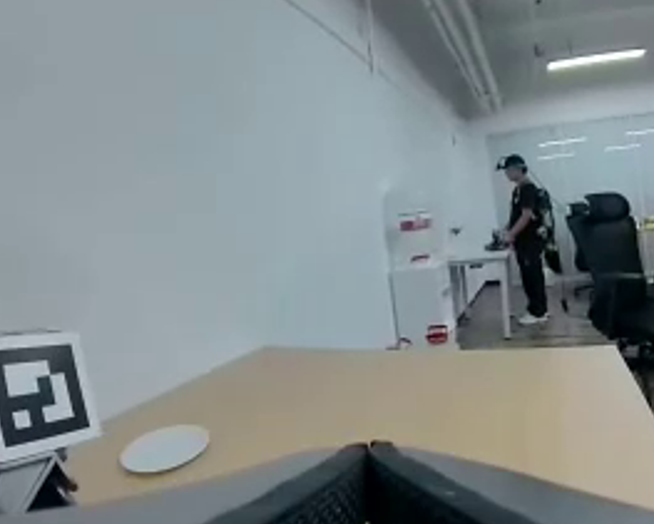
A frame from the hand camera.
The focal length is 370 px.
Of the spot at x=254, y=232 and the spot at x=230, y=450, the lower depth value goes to the spot at x=230, y=450.
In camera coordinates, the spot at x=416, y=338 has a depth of 2.02 m.
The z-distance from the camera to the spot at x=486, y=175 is 4.44 m.
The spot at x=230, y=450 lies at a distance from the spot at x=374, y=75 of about 2.17 m.
